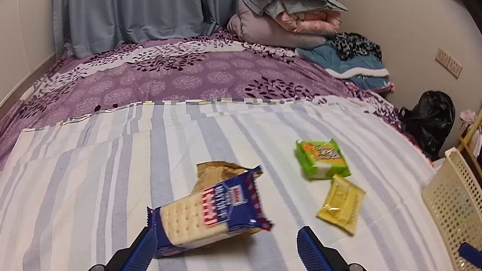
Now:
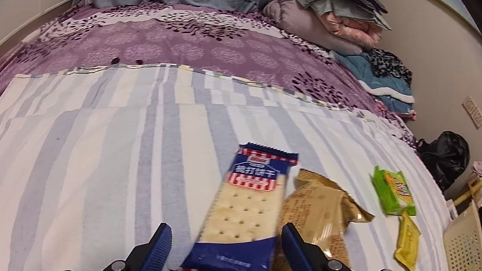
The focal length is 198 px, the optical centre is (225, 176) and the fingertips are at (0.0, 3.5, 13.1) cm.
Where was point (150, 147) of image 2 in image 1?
[112, 167]
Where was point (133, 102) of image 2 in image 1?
[110, 138]
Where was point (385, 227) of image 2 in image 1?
[305, 191]
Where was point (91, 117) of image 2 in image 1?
[80, 152]
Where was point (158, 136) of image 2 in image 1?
[117, 158]
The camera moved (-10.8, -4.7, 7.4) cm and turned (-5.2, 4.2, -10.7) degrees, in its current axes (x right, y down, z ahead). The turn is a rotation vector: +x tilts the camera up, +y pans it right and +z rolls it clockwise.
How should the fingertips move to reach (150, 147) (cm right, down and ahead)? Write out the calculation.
Match in image 1: (112, 167)
Lens distortion: too large to triangulate
Depth: about 16.7 cm
Right of the camera: about -6.7 cm
Down from the camera: about -2.6 cm
From the fingertips = (right, down, depth) - fingertips = (-6.7, -2.6, 16.7) - (0.0, 3.5, 13.1) = (-6.7, -6.1, 3.6) cm
Would the fingertips close on that exact spot? no
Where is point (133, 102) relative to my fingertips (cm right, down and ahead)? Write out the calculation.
Match in image 1: (110, 138)
Lens distortion: too large to triangulate
Depth: about 26.6 cm
Right of the camera: about -14.2 cm
Down from the camera: about -11.3 cm
From the fingertips = (right, down, depth) - fingertips = (-14.2, -11.3, 26.6) - (0.0, 3.5, 13.1) = (-14.2, -14.8, 13.5) cm
Would the fingertips close on that exact spot? no
